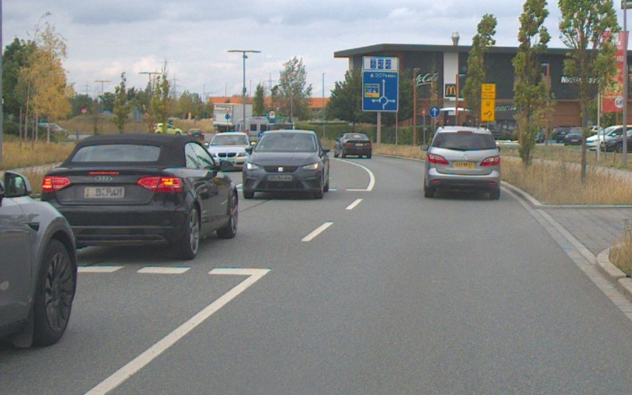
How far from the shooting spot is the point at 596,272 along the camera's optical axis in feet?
40.2

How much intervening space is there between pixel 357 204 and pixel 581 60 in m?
7.58

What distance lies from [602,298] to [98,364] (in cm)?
492

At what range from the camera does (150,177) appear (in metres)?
12.4

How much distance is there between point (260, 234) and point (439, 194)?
1074 cm

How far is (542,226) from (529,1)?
20.1 metres

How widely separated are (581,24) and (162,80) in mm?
43081

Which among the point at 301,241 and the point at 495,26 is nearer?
the point at 301,241

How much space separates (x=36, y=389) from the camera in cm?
671

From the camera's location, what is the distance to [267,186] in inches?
933

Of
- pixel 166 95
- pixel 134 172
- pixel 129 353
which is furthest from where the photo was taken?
pixel 166 95

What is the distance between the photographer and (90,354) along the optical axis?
772cm

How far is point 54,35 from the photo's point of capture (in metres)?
67.0

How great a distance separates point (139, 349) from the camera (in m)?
7.87

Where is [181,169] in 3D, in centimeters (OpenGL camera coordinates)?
(-152, 31, -1276)

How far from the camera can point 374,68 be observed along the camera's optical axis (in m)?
74.5

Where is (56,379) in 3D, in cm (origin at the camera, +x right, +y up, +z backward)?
(-156, -104, -693)

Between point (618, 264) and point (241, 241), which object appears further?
point (241, 241)

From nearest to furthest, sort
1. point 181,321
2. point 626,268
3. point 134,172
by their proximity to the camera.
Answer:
point 181,321
point 626,268
point 134,172

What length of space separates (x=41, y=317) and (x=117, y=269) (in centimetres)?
451

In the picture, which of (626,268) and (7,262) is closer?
(7,262)

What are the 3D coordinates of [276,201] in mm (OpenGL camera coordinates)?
(-803, -77, -23110)

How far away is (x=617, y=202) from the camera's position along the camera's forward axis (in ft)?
72.1
